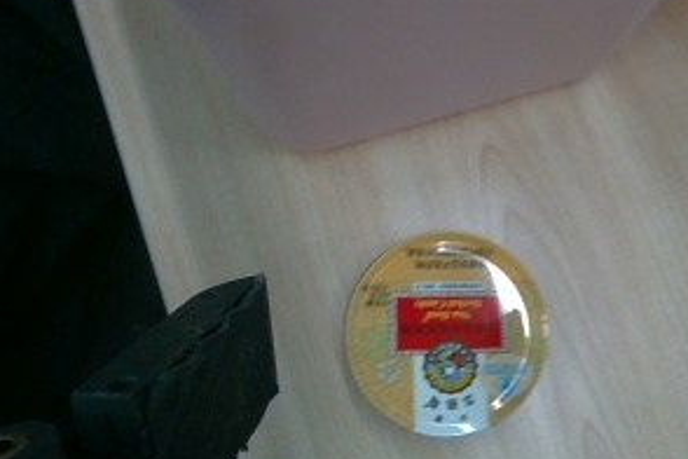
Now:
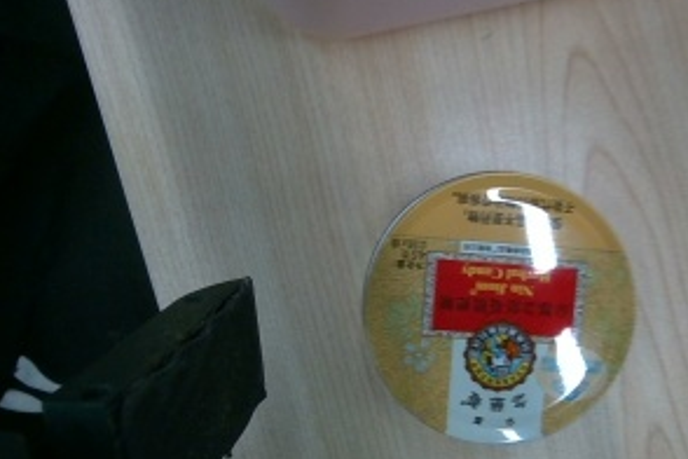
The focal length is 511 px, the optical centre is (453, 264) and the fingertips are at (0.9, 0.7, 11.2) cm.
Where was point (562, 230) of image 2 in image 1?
[486, 268]
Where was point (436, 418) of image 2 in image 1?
[406, 418]
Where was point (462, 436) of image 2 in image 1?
[427, 432]
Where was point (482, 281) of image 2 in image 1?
[431, 310]
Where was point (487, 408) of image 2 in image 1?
[445, 408]
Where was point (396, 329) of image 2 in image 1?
[370, 352]
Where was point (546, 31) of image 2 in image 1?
[463, 134]
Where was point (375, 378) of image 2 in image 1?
[356, 393]
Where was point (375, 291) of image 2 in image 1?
[352, 325]
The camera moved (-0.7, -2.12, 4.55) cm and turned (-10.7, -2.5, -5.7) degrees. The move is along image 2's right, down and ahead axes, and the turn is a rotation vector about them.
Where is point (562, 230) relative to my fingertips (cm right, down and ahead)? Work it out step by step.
Match in image 1: (486, 268)
Lens distortion: small
Without the rotation = (486, 268) rotated by (10.7, 2.5, 5.7) degrees = (513, 176)
Disparity in y = 176 - 230 = -54 px
Pixels from centre = 176 - 264 = -88 px
Depth = (focal length * move down - pixels from centre * move ahead) / disparity = (511 * (-2.12) - (-88) * 4.55) / (-54) = (-1083.32 - (-400.4)) / (-54) = -682.92 / (-54) = 12.6 cm
Right of the camera = (x - centre x) * depth / focal length = (562 - 453) * 12.6 / 511 = 2.7 cm
Down from the camera = (y - centre y) * depth / focal length = (230 - 264) * 12.6 / 511 = -0.8 cm
Offset = (right, down, depth) - fingertips = (2.7, -0.8, 12.6) - (0.9, 0.7, 11.2) = (1.8, -1.5, 1.4) cm
Between the fingers? no
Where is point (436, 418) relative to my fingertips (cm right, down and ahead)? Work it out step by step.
Match in image 1: (406, 418)
Lens distortion: small
Without the rotation = (406, 418) rotated by (10.7, 2.5, 5.7) degrees = (420, 314)
Disparity in y = 314 - 418 = -104 px
Pixels from centre = 314 - 264 = 50 px
Depth = (focal length * move down - pixels from centre * move ahead) / disparity = (511 * (-2.12) - 50 * 4.55) / (-104) = (-1083.32 - 227.5) / (-104) = -1310.82 / (-104) = 12.6 cm
Right of the camera = (x - centre x) * depth / focal length = (436 - 453) * 12.6 / 511 = -0.4 cm
Down from the camera = (y - centre y) * depth / focal length = (418 - 264) * 12.6 / 511 = 3.8 cm
Offset = (right, down, depth) - fingertips = (-0.4, 3.8, 12.6) - (0.9, 0.7, 11.2) = (-1.3, 3.1, 1.4) cm
Between the fingers? no
